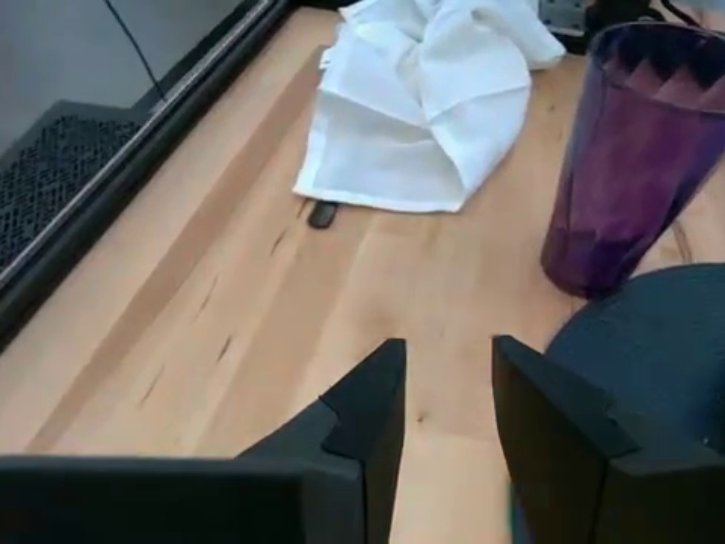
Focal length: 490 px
The surface at (61,68) — depth? Answer in cm. Roughly is fine. Number only.
196
Is the surface at (423,411) nearer than 40 centimeters to the camera or not?
yes
Is it the surface at (576,97) or the surface at (169,236) that's closer to the camera?
surface at (169,236)
How far do you reckon the surface at (169,236) is from the surface at (576,97)? Answer in cm. Roughly is fine. Number only.
40
